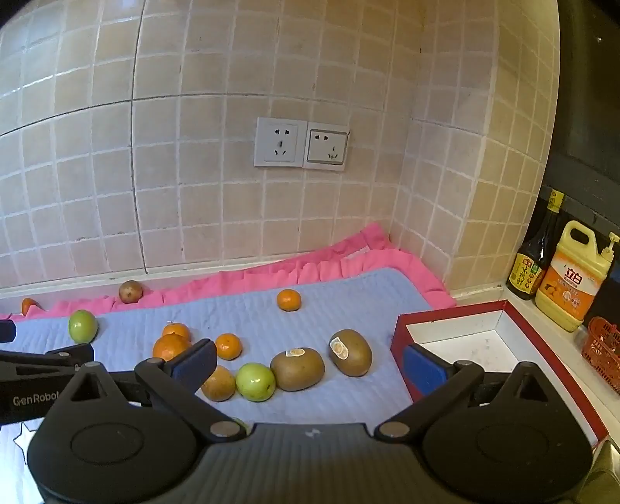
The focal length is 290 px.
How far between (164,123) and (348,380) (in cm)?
46.3

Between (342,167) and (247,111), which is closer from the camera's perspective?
(247,111)

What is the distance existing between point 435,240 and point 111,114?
605mm

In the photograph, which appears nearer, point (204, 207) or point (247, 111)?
point (247, 111)

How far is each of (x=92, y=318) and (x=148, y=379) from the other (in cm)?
39.6

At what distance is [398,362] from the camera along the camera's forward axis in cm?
38.8

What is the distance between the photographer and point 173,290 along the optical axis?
0.471 m

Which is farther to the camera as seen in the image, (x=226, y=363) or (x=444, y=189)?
(x=444, y=189)

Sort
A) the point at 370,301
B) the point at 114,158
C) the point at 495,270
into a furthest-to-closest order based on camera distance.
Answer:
1. the point at 495,270
2. the point at 370,301
3. the point at 114,158

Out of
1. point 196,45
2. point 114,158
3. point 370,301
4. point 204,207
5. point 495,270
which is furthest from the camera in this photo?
point 495,270

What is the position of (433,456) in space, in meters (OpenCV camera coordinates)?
(0.024, 0.035, 0.046)

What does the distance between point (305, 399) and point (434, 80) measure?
1.929 feet

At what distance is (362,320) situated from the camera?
46.7cm

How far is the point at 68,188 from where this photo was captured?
1.111 feet

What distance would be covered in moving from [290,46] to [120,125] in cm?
29.9

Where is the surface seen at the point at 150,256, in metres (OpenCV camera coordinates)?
(-0.286, -0.035, 0.464)

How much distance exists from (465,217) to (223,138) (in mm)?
424

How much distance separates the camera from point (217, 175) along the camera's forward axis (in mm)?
443

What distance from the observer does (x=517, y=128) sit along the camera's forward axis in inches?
14.92

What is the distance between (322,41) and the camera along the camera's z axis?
14.81 inches

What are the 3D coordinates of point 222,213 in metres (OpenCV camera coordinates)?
(-0.153, -0.108, 0.481)

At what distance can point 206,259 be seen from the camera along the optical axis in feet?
1.684

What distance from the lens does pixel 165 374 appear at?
0.251 ft
